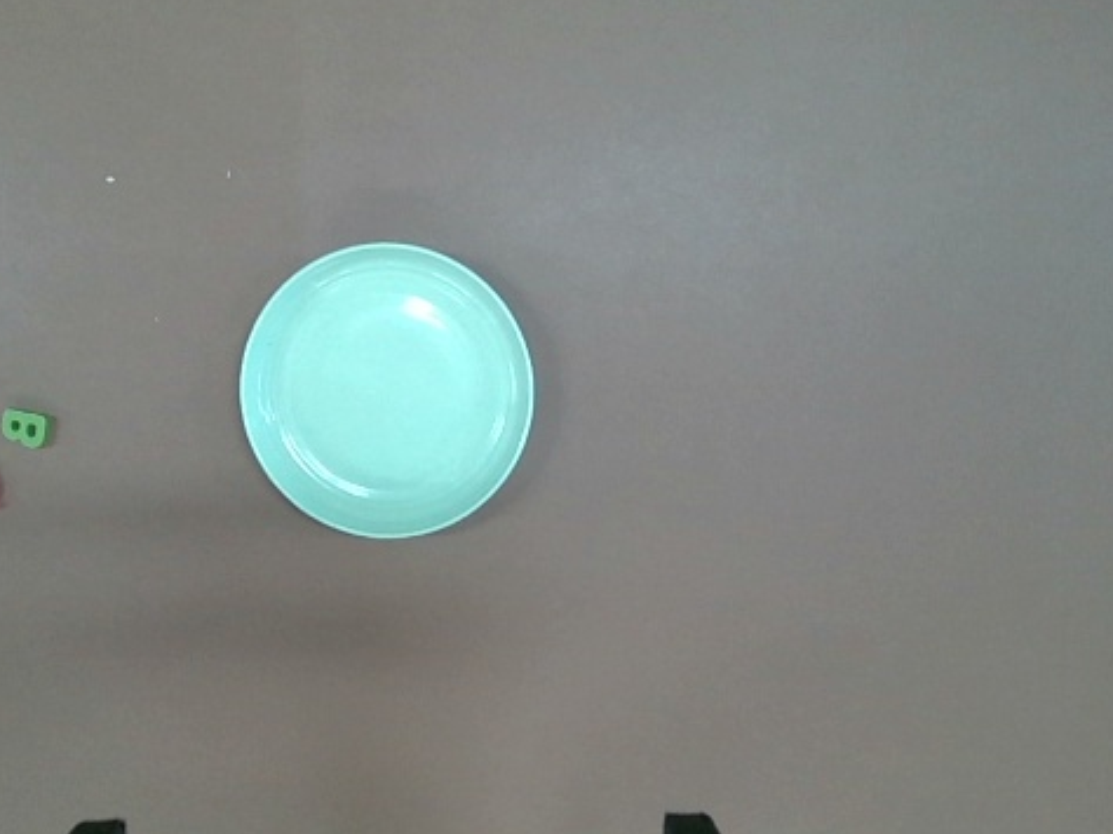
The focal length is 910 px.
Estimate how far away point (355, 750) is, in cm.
68.8
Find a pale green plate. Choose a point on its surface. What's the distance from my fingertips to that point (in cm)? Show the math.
Where the fingertips would meet: pixel (396, 832), depth: about 16.4 cm
Pale green plate: pixel (386, 393), depth: about 63.3 cm
Forward = object depth - fingertip depth = 63.3 - 16.4 = 46.9 cm
Right of the fingertips: about -3.8 cm
Down from the fingertips: about -13.5 cm
Straight-line distance = sqrt(forward^2 + right^2 + down^2) = sqrt(46.9^2 + (-3.8)^2 + (-13.5)^2) = 49.0 cm
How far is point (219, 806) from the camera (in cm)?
70.1
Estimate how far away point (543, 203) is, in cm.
61.0
